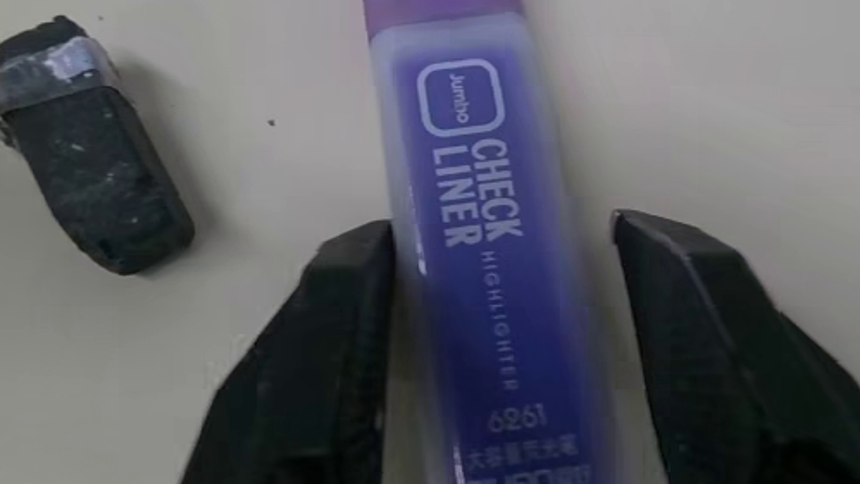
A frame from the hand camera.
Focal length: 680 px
<question>What is the length of the small black block at its widest or tallest, whichever is longer (cm)? Number only.</question>
<answer>4.2</answer>
<question>What's the as-the-crow-flies distance from the small black block to the purple highlighter (cm)? Number only.</question>
<answer>5.5</answer>
